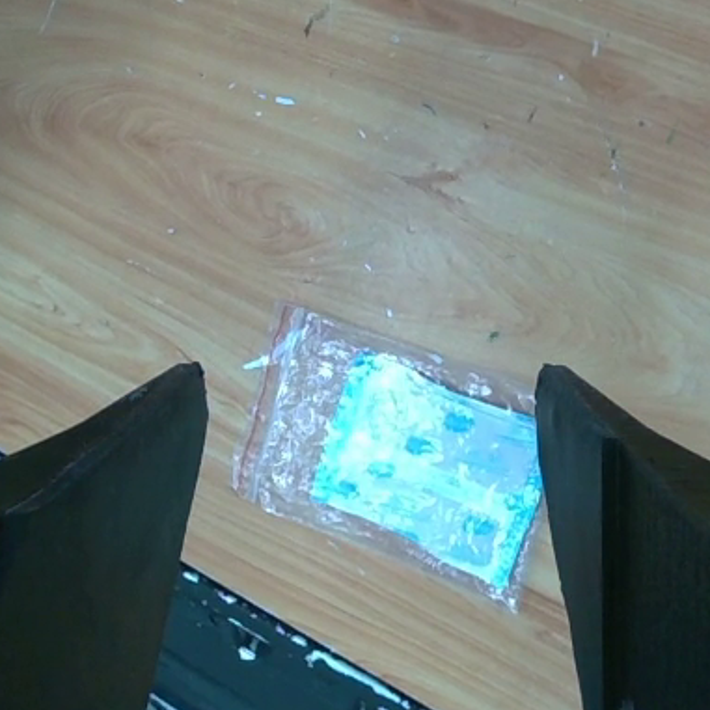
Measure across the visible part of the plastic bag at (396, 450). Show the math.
True span ≈ 8.4 cm
Edge pixels: (363, 541), (432, 353)
Span in the image = sqrt((432 - 363)^2 + (541 - 353)^2) = 200 px
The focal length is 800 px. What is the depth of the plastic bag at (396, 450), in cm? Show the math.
Distance from the camera = focal length * true span / span in the image = 800 * 8.4 / 200 = 33.6 cm
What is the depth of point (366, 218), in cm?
33.0
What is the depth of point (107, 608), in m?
0.100
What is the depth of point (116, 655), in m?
0.103
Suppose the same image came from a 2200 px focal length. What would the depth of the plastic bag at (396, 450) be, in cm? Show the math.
Distance from the camera = focal length * true span / span in the image = 2200 * 8.4 / 200 = 92.4 cm
